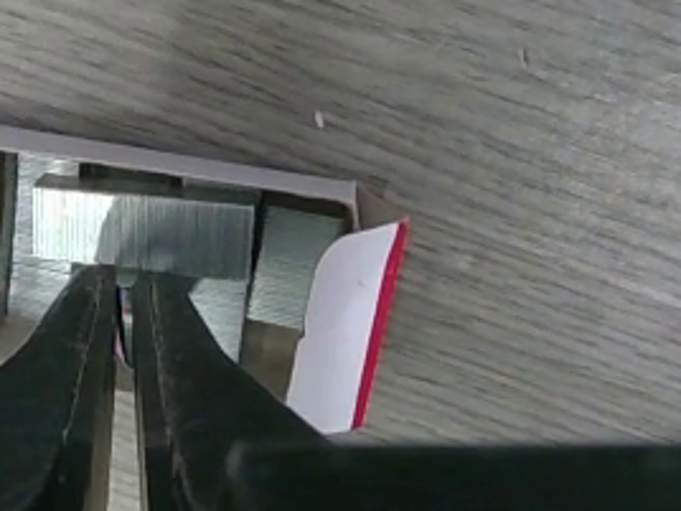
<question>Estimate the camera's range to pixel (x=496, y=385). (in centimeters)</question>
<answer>Roughly 17.0 centimeters.</answer>
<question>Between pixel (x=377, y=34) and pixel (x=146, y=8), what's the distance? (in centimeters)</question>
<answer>Best guess: 3.5 centimeters.</answer>
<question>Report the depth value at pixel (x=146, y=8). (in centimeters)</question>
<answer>The camera is 14.8 centimeters from pixel (x=146, y=8).</answer>
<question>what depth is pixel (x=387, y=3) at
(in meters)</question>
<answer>The camera is 0.147 meters from pixel (x=387, y=3).</answer>
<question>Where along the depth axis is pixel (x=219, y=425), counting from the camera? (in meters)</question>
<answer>I'd estimate 0.088 meters.</answer>
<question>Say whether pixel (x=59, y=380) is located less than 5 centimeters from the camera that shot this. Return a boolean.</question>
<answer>false</answer>
